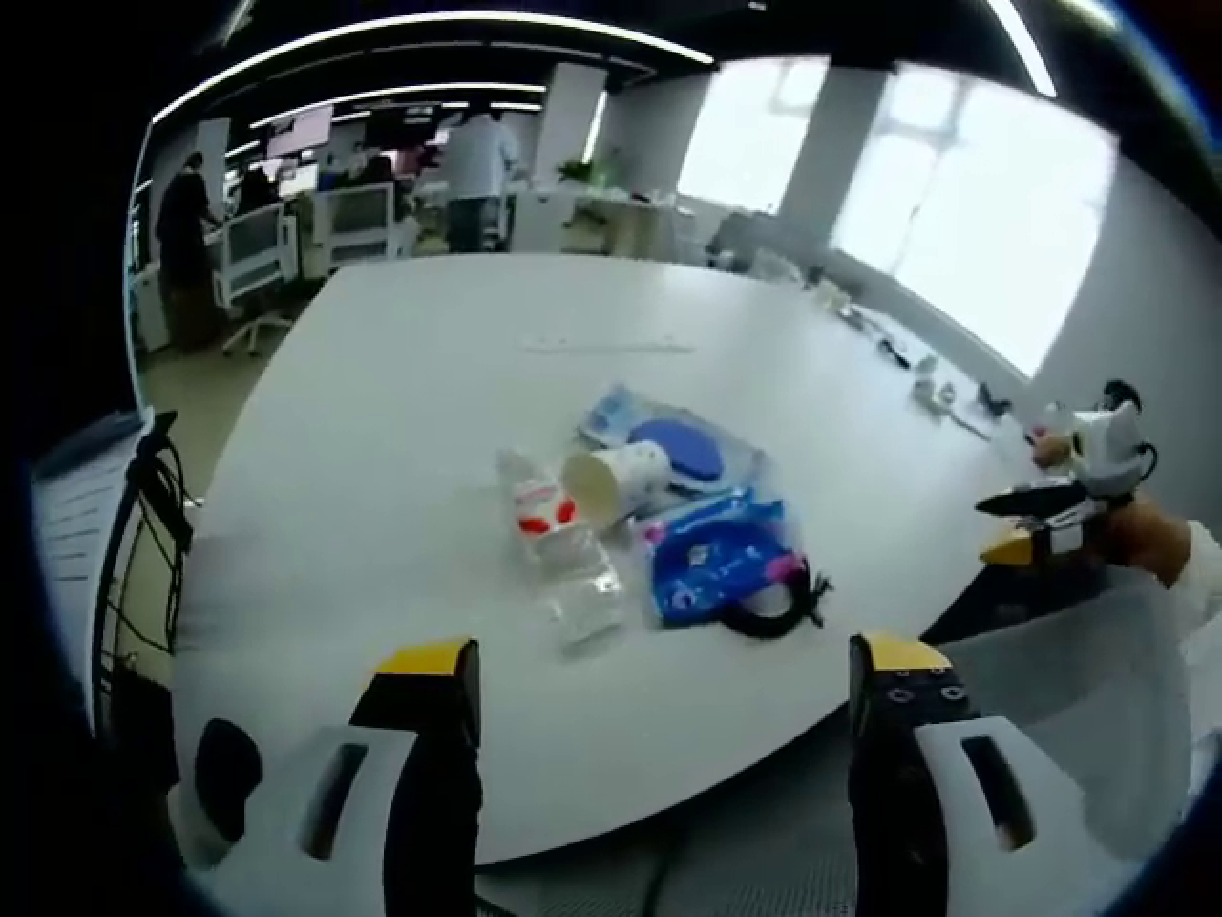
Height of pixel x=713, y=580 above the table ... 2.1 cm
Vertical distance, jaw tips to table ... 16.5 cm
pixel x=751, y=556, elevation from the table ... 3.5 cm
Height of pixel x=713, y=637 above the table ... 0.0 cm
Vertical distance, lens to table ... 28.4 cm
